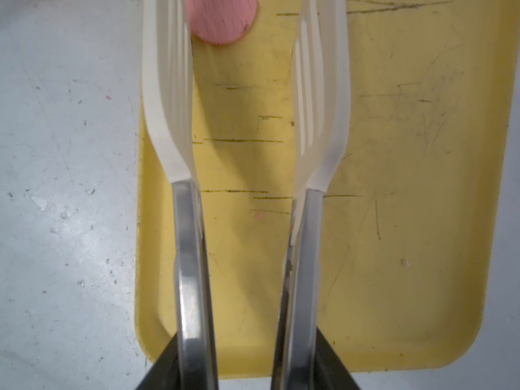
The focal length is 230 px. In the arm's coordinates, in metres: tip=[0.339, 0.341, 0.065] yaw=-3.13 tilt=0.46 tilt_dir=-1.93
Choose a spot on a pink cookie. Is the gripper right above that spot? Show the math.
Pink cookie: at (220, 21)
Going straight down, the gripper lands at: (235, 288)
Error right in the image ≈ -0.010 m
Error up in the image ≈ 0.140 m
Image right, in the arm's axes = (cos(yaw), sin(yaw)) = (cos(-3.13), sin(-3.13)) = (-1.000, -0.012)
Image up, in the arm's axes = (-sin(yaw), cos(yaw)) = (0.012, -1.000)
Move = error right × image right + error up × image up = -0.010 × (-1.000, -0.012) + 0.140 × (0.012, -1.000) = (0.012, -0.140) m
Target = tip + move = (0.339, 0.341) + (0.012, -0.140) = (0.351, 0.201) m
Distance to move = √(0.012² + (-0.140)²) = 0.141 m
Lined up (within 0.02 m)? 0.141 ≥ 0.02, so no
